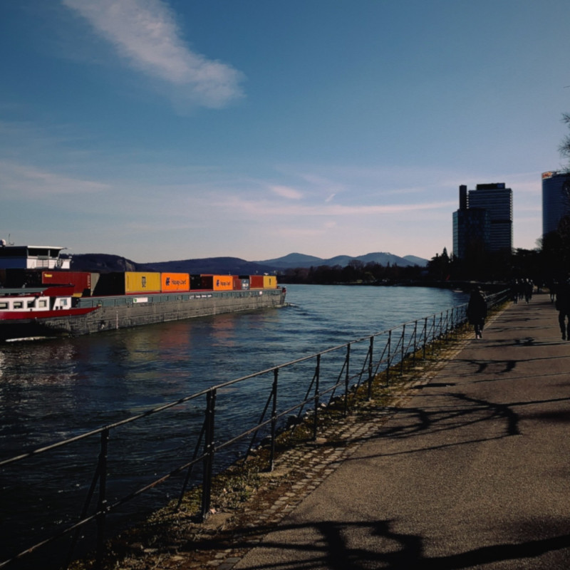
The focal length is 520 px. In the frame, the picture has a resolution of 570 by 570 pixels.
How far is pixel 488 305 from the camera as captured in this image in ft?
123

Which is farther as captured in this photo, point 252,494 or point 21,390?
point 21,390

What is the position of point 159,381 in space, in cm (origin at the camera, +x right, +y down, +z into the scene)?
(-515, 395, 2128)

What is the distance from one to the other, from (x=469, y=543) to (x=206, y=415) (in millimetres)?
2859

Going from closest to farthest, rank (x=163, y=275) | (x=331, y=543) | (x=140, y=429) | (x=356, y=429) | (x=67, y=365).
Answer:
1. (x=331, y=543)
2. (x=356, y=429)
3. (x=140, y=429)
4. (x=67, y=365)
5. (x=163, y=275)

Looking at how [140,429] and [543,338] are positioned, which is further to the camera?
[543,338]

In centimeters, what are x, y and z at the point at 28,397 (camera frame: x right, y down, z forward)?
(-919, 403, 1866)

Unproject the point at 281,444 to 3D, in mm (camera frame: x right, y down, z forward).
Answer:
(-51, 2548, 8281)

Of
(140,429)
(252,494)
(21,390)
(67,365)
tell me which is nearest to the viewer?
(252,494)

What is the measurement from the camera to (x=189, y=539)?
496 cm

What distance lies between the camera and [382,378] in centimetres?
1359

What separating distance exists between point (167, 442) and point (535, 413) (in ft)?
25.6

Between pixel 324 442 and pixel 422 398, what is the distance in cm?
345

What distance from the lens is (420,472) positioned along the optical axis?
21.2 ft

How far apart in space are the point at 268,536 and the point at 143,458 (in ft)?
22.4

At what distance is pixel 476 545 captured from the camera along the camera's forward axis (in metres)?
4.59

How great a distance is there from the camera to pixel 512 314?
1268 inches

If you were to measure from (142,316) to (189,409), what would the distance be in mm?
38096

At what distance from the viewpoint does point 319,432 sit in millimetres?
8789

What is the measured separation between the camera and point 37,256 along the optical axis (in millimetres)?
48406

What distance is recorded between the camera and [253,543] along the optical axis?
4738mm

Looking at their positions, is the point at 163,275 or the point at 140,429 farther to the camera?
the point at 163,275

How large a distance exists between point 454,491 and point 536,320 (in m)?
24.3
